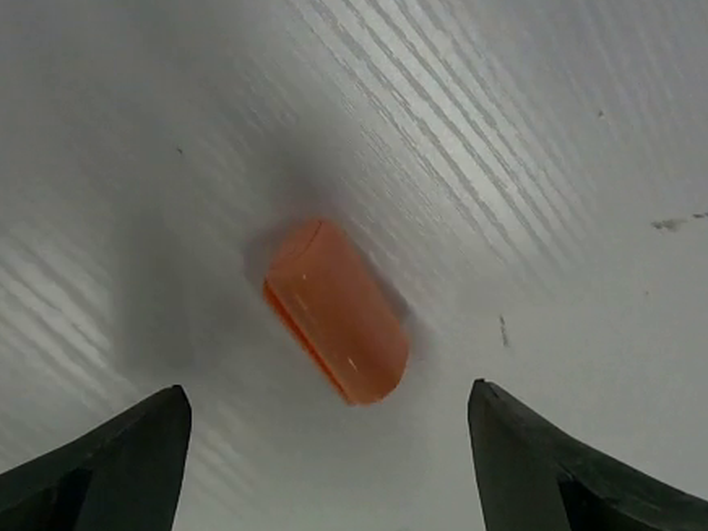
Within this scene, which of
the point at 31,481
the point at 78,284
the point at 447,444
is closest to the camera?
the point at 31,481

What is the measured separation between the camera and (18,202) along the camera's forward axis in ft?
0.457

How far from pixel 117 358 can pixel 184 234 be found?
37 mm

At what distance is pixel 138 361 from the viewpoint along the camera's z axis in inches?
6.21

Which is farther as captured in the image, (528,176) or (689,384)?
(689,384)

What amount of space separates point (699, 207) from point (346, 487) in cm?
12.3

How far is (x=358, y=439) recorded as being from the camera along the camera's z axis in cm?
17.7

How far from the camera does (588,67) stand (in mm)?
149

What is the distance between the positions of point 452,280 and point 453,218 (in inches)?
0.64

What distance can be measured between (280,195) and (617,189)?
0.084 meters

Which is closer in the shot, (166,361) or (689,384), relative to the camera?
(166,361)

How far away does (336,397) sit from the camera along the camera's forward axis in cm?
17.1

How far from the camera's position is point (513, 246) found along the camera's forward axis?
0.535 feet

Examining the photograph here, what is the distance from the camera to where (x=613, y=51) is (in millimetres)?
149

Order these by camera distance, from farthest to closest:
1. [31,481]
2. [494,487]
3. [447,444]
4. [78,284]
[447,444] > [78,284] > [494,487] > [31,481]

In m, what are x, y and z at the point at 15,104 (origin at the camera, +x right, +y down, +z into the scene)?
(-0.069, -0.033, 0.132)

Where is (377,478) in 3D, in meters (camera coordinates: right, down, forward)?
(0.007, 0.062, 0.184)

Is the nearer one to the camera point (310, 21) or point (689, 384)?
point (310, 21)

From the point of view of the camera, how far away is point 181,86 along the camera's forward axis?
0.448 ft

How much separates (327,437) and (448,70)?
100mm

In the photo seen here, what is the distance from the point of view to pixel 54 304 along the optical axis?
0.149 metres

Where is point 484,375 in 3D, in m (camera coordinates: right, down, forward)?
(0.036, 0.031, 0.176)
